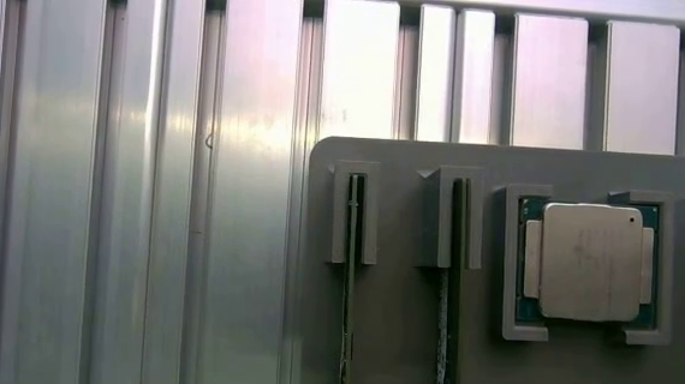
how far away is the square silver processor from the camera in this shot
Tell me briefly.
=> Around 17.3cm.
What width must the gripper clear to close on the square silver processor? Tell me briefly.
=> I'd estimate 3.8cm.
